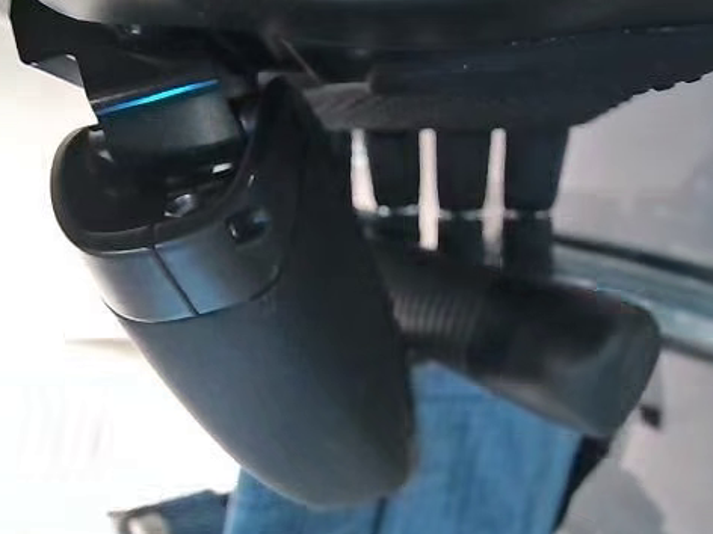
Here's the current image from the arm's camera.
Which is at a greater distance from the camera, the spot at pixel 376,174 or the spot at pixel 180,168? The spot at pixel 376,174
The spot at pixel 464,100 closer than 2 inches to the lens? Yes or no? No
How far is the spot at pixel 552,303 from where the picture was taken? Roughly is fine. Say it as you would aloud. Four inches
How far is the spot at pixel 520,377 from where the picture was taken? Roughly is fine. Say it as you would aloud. Four inches
